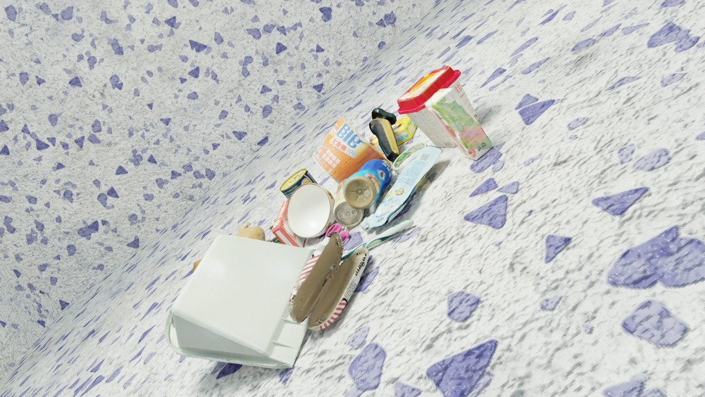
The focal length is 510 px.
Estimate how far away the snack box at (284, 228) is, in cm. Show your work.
Edge pixels: (284, 200), (304, 246)
Actual size ≈ 11.0 cm
Size in pixels = √((304 − 284)² + (246 − 200)²) = 50 px
Distance = focal length × actual size ÷ size in pixels = 510 × 11.0 ÷ 50 = 112.2 cm
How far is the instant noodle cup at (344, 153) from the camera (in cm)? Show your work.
Edge pixels: (339, 116), (384, 159)
Actual size ≈ 13.9 cm
Size in pixels = √((384 − 339)² + (159 − 116)²) = 62 px
Distance = focal length × actual size ÷ size in pixels = 510 × 13.9 ÷ 62 = 114.3 cm
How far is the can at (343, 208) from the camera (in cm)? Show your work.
Edge pixels: (337, 188), (360, 222)
Actual size ≈ 8.1 cm
Size in pixels = √((360 − 337)² + (222 − 188)²) = 41 px
Distance = focal length × actual size ÷ size in pixels = 510 × 8.1 ÷ 41 = 100.8 cm
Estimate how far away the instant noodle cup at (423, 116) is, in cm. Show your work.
Edge pixels: (399, 97), (455, 146)
Actual size ≈ 14.1 cm
Size in pixels = √((455 − 399)² + (146 − 97)²) = 74 px
Distance = focal length × actual size ÷ size in pixels = 510 × 14.1 ÷ 74 = 97.2 cm
